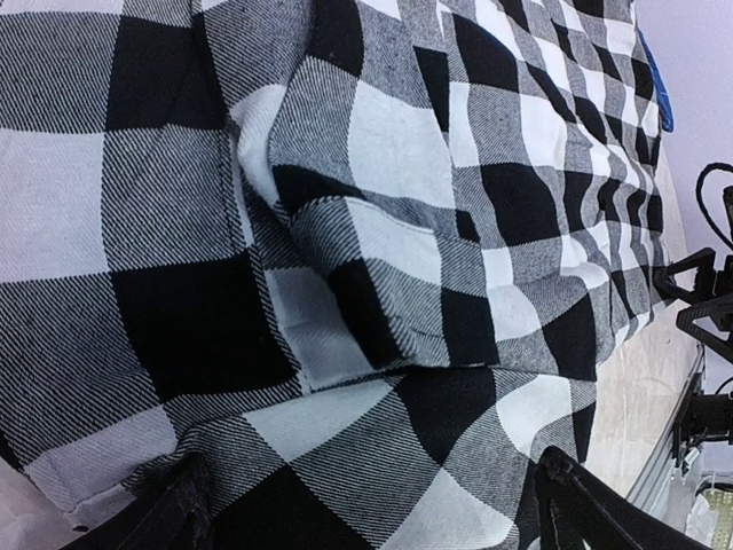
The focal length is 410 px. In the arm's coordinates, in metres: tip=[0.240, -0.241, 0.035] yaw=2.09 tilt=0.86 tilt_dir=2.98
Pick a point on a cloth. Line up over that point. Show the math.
Cloth: pixel (332, 246)
Spot straight below the gripper: (344, 464)
Error right in the picture ~ -0.014 m
Error up in the picture ~ 0.055 m
Picture right, in the arm's axes = (cos(yaw), sin(yaw)) = (cos(2.09), sin(2.09)) = (-0.496, 0.868)
Picture up, in the arm's axes = (-sin(yaw), cos(yaw)) = (-0.868, -0.496)
Move = error right * picture right + error up * picture up = -0.014 * (-0.496, 0.868) + 0.055 * (-0.868, -0.496) = (-0.041, -0.039) m
Goal = tip + move = (0.240, -0.241) + (-0.041, -0.039) = (0.199, -0.280) m
Length of the move = sqrt((-0.041)**2 + (-0.039)**2) = 0.057 m
Lined up already (within 0.02 m)? 0.057 >= 0.02, so no
